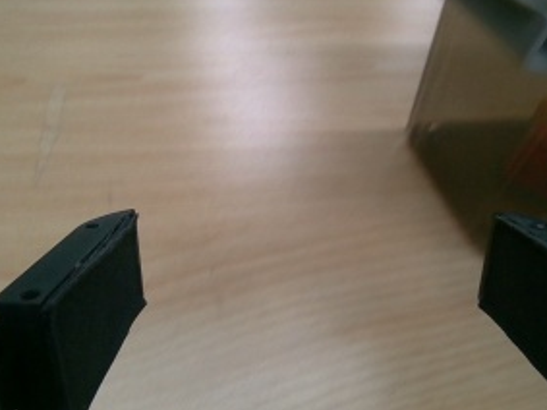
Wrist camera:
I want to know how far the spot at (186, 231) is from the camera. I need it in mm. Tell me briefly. Relative to the camera, the spot at (186, 231) sits at a depth of 200 millimeters.
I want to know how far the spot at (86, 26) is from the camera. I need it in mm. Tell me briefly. Relative to the camera, the spot at (86, 26) sits at a depth of 318 millimeters.
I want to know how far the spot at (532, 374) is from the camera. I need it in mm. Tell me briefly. Relative to the camera, the spot at (532, 374) sits at a depth of 173 millimeters.
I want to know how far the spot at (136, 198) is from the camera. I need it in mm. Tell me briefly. Relative to the camera, the spot at (136, 198) sits at a depth of 209 millimeters.
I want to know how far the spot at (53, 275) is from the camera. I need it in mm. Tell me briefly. Relative to the camera, the spot at (53, 275) sits at a depth of 67 millimeters.
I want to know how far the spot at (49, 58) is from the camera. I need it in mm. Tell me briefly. Relative to the camera, the spot at (49, 58) sits at a depth of 282 millimeters.
